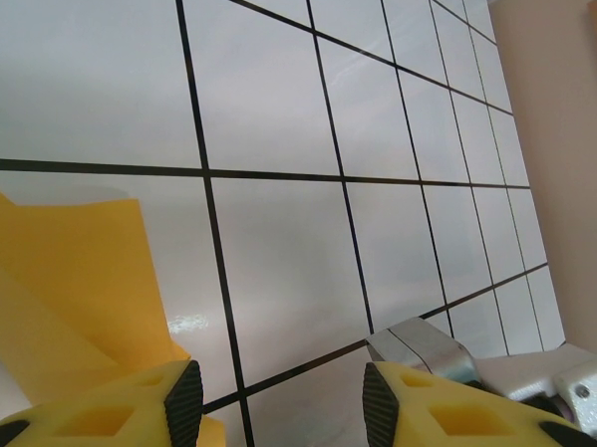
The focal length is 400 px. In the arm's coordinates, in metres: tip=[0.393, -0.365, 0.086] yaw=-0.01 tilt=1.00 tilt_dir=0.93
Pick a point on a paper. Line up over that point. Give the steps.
Paper: at (60, 285)
Spot straight below the gripper: (146, 368)
Gap right in the picture ≈ -0.033 m
Gap up in the picture ≈ 0.028 m
Picture right, in the arm's axes = (cos(yaw), sin(yaw)) = (cos(-0.01), sin(-0.01)) = (1.000, -0.010)
Picture up, in the arm's axes = (-sin(yaw), cos(yaw)) = (0.010, 1.000)
Move = gap right × picture right + gap up × picture up = -0.033 × (1.000, -0.010) + 0.028 × (0.010, 1.000) = (-0.033, 0.028) m
New position = tip + move = (0.393, -0.365) + (-0.033, 0.028) = (0.360, -0.337) m
Distance to move = √((-0.033)² + 0.028²) = 0.043 m
Already lined up (within 0.02 m)? 0.043 ≥ 0.02, so no
